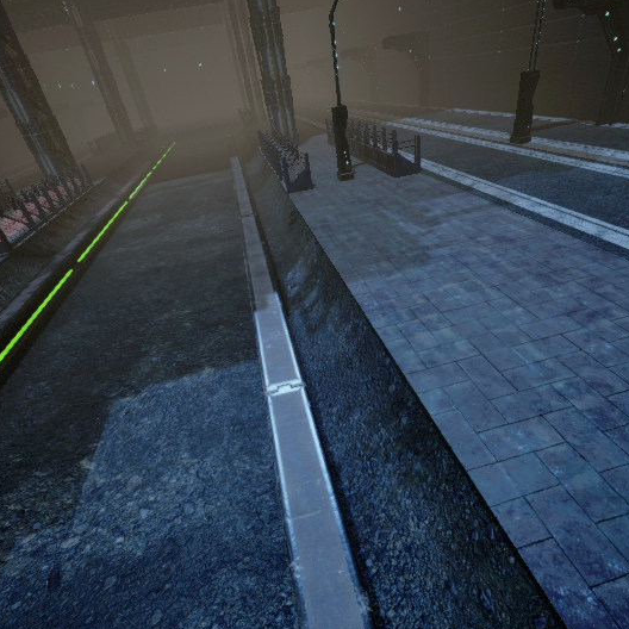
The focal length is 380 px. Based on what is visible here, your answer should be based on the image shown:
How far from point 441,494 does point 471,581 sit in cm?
86

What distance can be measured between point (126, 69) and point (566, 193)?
2193 inches

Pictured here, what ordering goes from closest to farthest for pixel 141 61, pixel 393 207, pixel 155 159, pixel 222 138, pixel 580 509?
pixel 580 509 → pixel 393 207 → pixel 155 159 → pixel 222 138 → pixel 141 61

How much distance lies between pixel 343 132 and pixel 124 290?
9.49 metres

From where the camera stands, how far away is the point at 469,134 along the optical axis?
64.2ft

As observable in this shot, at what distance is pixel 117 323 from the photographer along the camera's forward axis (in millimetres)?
10368

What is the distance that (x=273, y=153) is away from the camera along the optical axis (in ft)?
57.2

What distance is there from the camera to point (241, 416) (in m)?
6.66

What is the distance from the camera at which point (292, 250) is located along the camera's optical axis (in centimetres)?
1200

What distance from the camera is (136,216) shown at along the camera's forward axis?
20.2m

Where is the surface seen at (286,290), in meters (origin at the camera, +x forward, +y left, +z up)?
(10.36, 0.74, 0.62)

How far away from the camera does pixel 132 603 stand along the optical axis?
4292mm

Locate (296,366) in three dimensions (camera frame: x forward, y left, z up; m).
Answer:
(6.46, 0.31, -0.90)

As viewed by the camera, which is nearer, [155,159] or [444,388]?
[444,388]

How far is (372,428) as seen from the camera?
5.56 m

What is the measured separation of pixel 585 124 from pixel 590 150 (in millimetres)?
5203

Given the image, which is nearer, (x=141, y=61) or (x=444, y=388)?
(x=444, y=388)

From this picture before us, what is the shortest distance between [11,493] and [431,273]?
27.2 feet

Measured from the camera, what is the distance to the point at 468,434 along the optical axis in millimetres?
4322

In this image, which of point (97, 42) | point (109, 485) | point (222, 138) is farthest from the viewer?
point (222, 138)

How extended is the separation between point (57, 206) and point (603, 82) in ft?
83.4

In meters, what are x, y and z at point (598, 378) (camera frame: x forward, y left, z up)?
(4.75, -3.61, -0.82)

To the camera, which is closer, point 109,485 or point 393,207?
point 109,485
